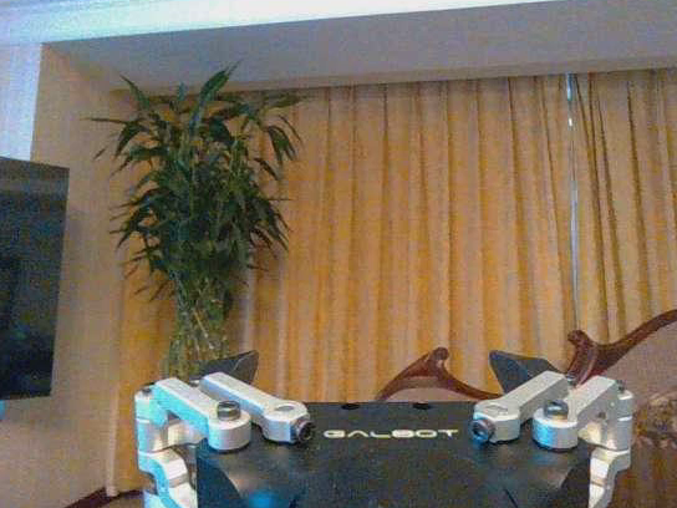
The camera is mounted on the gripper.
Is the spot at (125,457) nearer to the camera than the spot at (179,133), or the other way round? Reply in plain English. The spot at (179,133).
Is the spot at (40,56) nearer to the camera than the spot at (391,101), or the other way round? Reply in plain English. The spot at (40,56).
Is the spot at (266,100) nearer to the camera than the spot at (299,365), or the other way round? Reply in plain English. The spot at (266,100).
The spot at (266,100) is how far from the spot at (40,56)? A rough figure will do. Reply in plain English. Around 1.1 meters.
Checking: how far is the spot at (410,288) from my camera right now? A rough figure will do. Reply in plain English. Approximately 2.6 meters.
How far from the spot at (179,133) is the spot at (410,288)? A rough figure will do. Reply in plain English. 1.4 meters or so.
